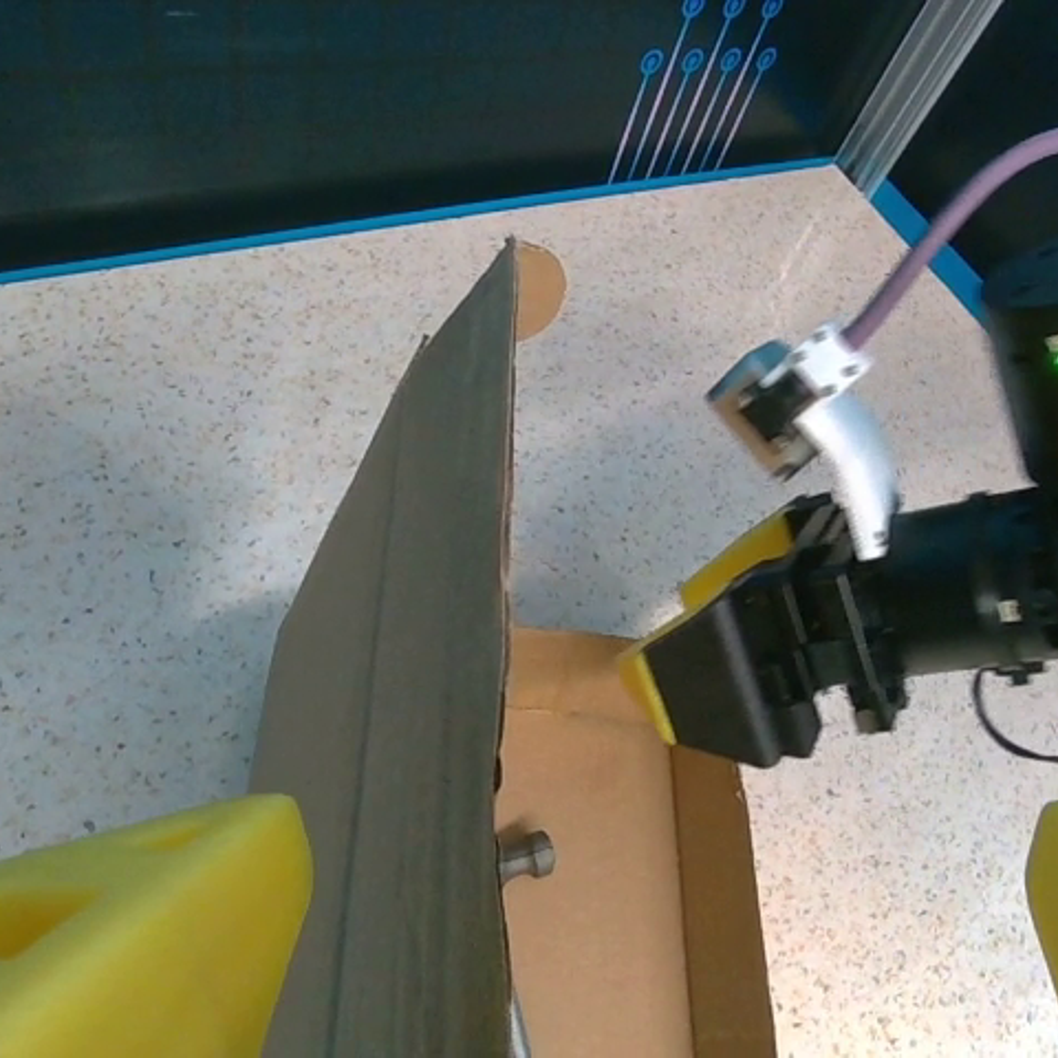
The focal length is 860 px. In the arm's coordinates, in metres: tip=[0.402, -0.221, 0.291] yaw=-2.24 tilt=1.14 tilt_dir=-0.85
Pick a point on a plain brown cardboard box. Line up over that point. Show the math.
Plain brown cardboard box: pixel (638, 946)
Going straight down, the gripper lands at: (386, 1052)
Gap right in the image ~ 0.094 m
Gap up in the image ~ 0.042 m
Image right, in the arm's axes = (cos(yaw), sin(yaw)) = (cos(-2.24), sin(-2.24)) = (-0.620, -0.784)
Image up, in the arm's axes = (-sin(yaw), cos(yaw)) = (0.784, -0.620)
Move = gap right * image right + gap up * image up = 0.094 * (-0.620, -0.784) + 0.042 * (0.784, -0.620) = (-0.025, -0.100) m
Target = tip + move = (0.402, -0.221) + (-0.025, -0.100) = (0.377, -0.321) m
Length of the move = sqrt((-0.025)**2 + (-0.100)**2) = 0.103 m
Lined up already (within 0.02 m)? 0.103 >= 0.02, so no
